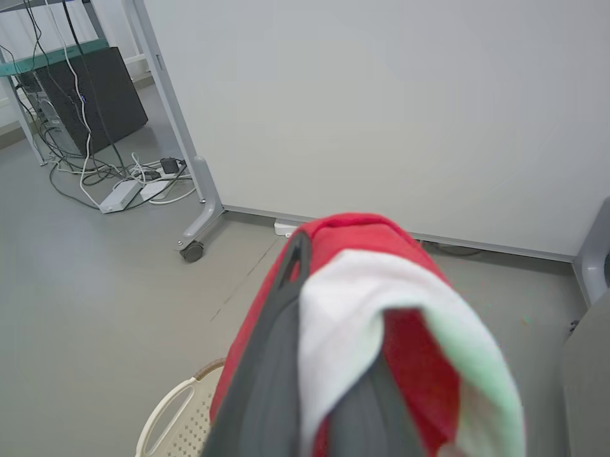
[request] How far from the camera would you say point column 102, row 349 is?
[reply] approx. 71.1 centimetres
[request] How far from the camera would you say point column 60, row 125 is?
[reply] approx. 153.4 centimetres
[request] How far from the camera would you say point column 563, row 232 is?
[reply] approx. 60.6 centimetres
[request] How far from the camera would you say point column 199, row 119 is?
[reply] approx. 80.3 centimetres
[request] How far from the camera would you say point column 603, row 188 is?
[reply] approx. 52.6 centimetres
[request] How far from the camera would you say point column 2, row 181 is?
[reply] approx. 159.9 centimetres
